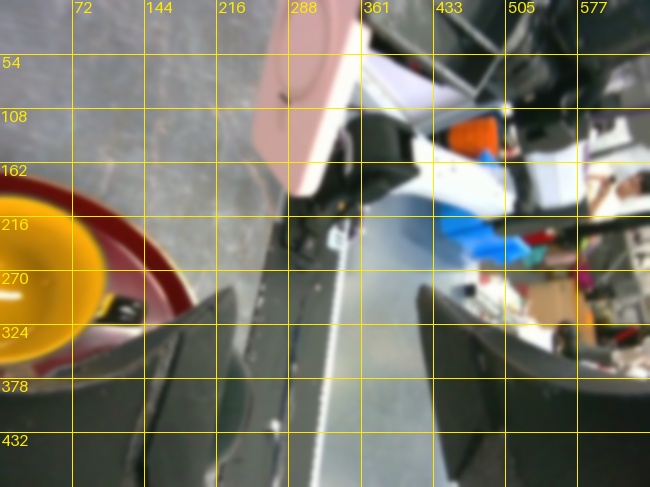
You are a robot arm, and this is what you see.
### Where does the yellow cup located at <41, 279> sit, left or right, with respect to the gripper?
Left.

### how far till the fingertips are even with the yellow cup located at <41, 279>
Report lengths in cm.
About 7.3 centimetres.

